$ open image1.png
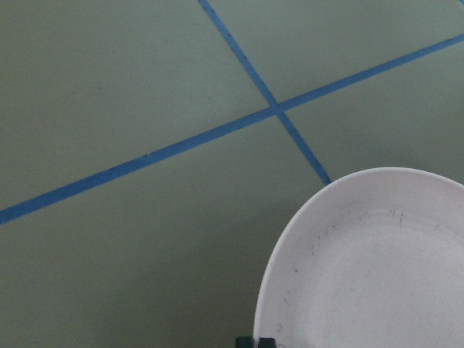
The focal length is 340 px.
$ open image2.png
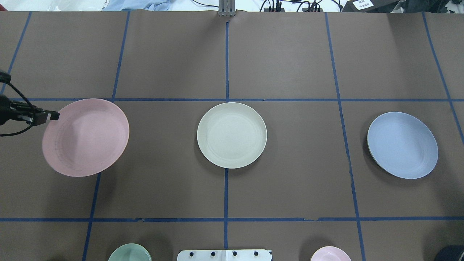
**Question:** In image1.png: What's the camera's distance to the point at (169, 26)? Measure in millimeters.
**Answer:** 341

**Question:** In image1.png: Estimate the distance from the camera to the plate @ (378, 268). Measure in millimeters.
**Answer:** 226

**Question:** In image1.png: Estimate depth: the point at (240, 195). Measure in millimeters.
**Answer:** 279

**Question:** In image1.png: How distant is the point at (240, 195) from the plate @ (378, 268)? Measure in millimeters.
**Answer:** 115

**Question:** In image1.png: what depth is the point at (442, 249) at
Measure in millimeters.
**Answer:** 236

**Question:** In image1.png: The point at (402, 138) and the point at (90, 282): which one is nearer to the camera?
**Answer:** point at (90, 282)

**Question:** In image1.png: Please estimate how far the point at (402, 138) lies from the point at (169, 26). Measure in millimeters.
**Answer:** 264

